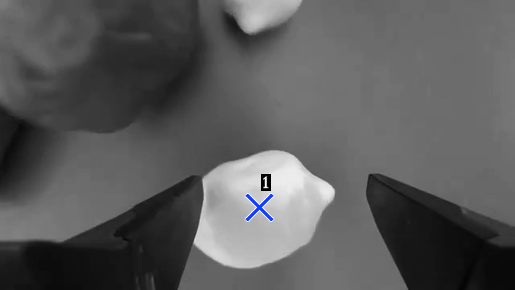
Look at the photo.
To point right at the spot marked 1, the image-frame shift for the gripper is down.
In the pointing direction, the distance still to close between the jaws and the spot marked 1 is seven millimetres.
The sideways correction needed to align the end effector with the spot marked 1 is nine millimetres left.
